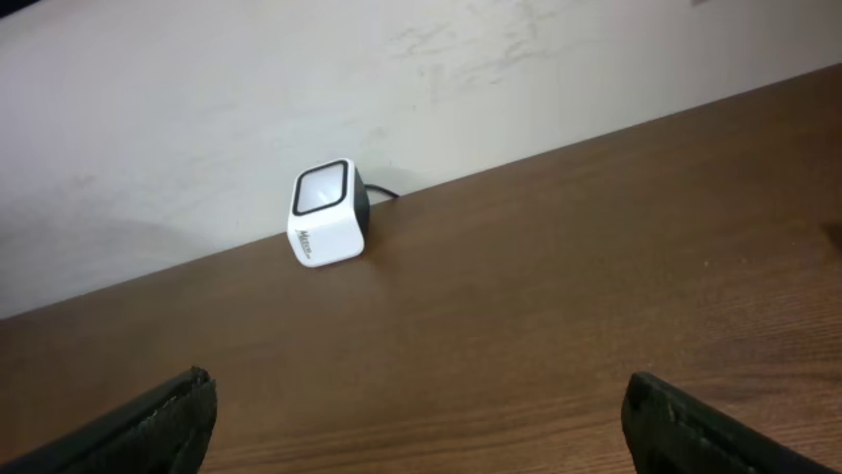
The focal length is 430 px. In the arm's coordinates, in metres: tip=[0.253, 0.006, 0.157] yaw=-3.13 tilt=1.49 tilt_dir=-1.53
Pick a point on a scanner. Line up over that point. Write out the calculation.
Scanner: at (329, 215)
Spot straight below the gripper: below the picture
Gap right in the picture ≈ -0.148 m
Gap up in the picture ≈ 0.385 m
Picture right, in the arm's axes = (cos(yaw), sin(yaw)) = (cos(-3.13), sin(-3.13)) = (-1.000, -0.012)
Picture up, in the arm's axes = (-sin(yaw), cos(yaw)) = (0.012, -1.000)
Move = gap right × picture right + gap up × picture up = -0.148 × (-1.000, -0.012) + 0.385 × (0.012, -1.000) = (0.153, -0.383) m
Target = tip + move = (0.253, 0.006) + (0.153, -0.383) = (0.406, -0.377) m
Length of the move = √(0.153² + (-0.383)²) = 0.412 m
Lined up before moving (within 0.02 m)? 0.412 ≥ 0.02, so no
